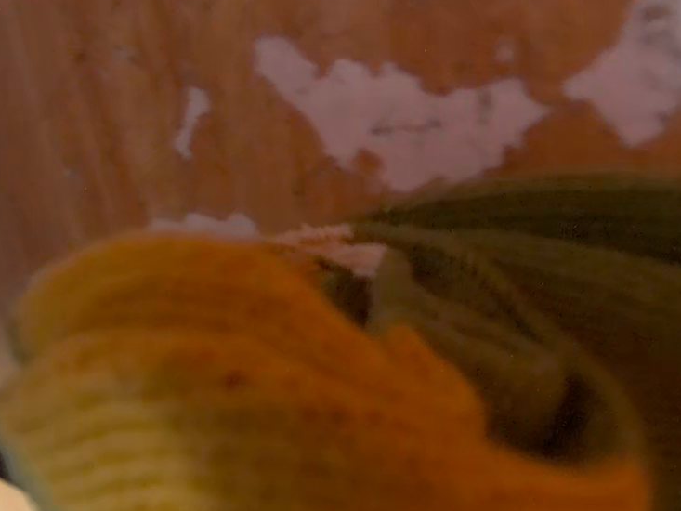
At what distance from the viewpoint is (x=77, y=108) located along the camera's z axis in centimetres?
10.0

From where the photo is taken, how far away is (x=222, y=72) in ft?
0.296

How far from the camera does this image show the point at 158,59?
0.305ft

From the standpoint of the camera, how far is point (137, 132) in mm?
97

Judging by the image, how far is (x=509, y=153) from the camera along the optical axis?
0.080m

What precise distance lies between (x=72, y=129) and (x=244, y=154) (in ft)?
0.101

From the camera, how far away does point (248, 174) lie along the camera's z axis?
93 millimetres

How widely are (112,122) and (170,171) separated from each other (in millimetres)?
12

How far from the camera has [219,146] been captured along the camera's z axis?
0.093 meters

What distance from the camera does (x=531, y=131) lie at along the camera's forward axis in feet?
0.258

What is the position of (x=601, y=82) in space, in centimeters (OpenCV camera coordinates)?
(3.0, -1.9, 7.5)

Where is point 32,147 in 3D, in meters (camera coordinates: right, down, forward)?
(-0.052, -0.017, 0.105)

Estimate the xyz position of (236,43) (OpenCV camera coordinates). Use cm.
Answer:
(-1.5, -2.7, 8.8)

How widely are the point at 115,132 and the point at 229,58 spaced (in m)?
0.023

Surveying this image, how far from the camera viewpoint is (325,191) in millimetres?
90
